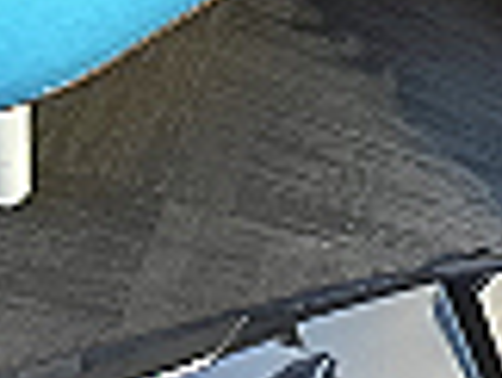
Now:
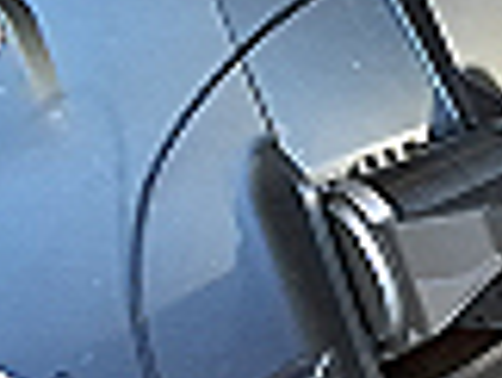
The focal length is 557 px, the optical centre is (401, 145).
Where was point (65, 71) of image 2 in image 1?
out of view
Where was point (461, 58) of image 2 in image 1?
out of view
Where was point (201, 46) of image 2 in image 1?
out of view
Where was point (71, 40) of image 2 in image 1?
out of view
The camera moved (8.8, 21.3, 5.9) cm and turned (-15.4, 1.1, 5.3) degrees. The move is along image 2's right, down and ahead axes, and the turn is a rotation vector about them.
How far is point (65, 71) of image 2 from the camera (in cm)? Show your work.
In image 1: out of view, so can't triangulate
Estimated depth ≈ 37.9 cm
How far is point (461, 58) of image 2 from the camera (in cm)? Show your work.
In image 1: out of view, so can't triangulate
Estimated depth ≈ 53.7 cm
